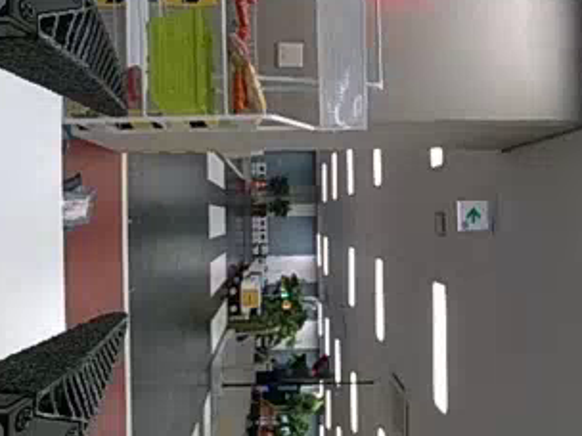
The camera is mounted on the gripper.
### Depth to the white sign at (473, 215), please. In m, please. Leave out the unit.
3.07

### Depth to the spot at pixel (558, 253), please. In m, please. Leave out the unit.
2.40

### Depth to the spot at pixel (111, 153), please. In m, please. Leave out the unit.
2.81

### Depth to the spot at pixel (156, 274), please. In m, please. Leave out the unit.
3.79

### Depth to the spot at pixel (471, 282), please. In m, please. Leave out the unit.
3.50

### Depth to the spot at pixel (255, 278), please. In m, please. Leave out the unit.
9.50

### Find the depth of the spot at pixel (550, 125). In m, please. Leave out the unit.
2.19

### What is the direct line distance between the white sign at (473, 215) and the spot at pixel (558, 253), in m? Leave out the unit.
0.73

